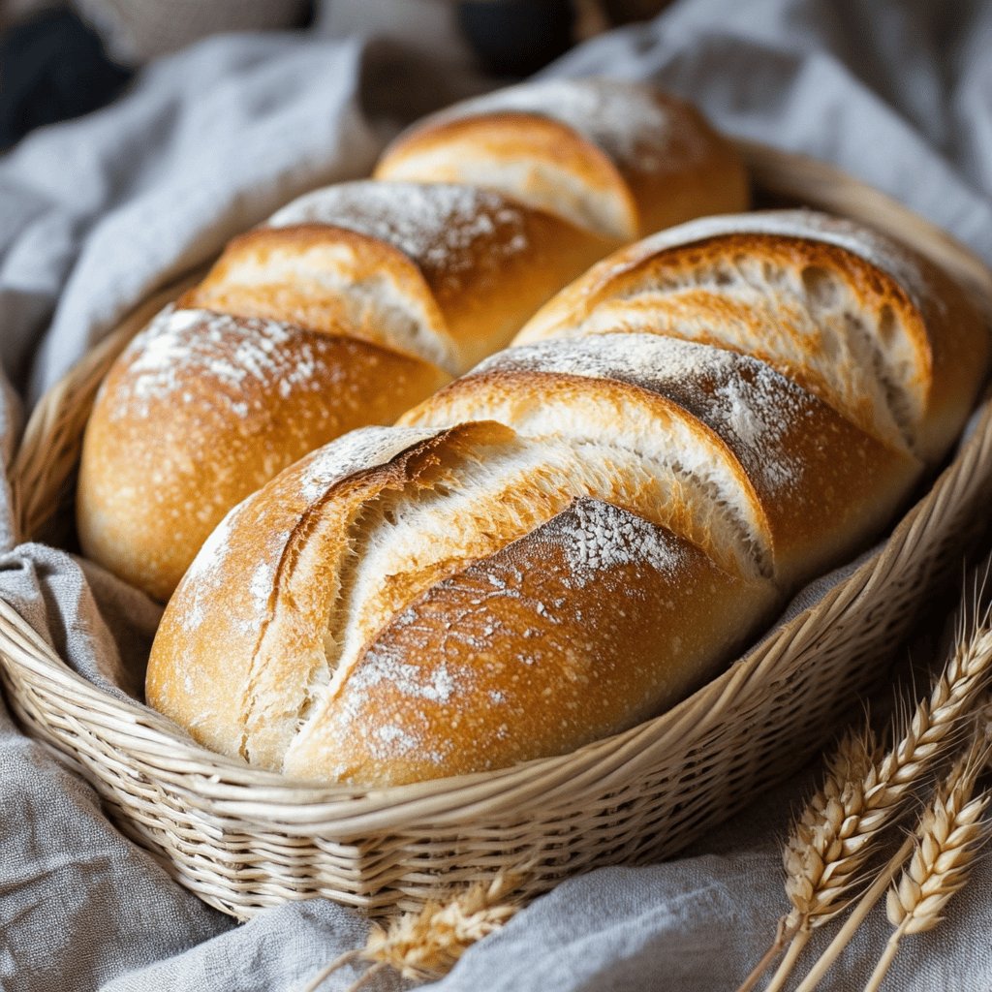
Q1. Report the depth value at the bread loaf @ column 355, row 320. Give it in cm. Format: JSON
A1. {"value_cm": 51.4}

